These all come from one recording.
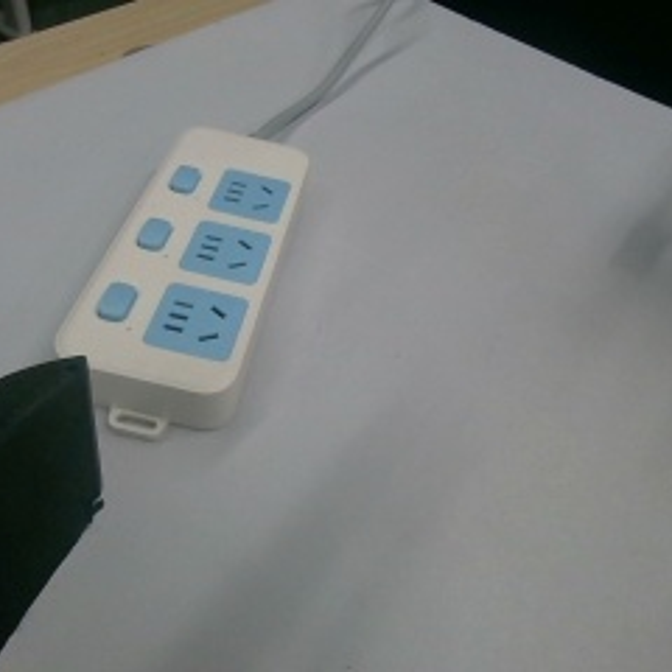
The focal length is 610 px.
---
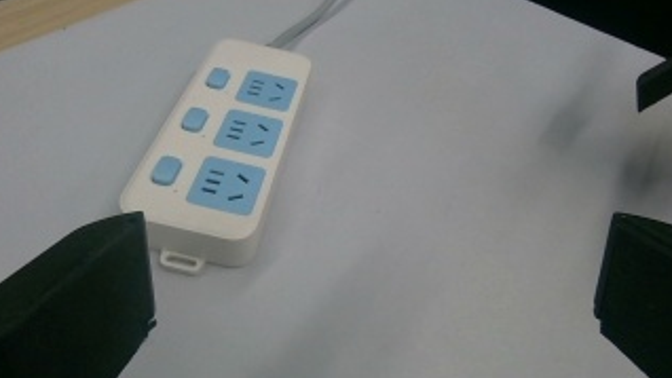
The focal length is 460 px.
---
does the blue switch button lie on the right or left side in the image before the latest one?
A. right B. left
B
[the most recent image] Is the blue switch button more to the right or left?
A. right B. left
B
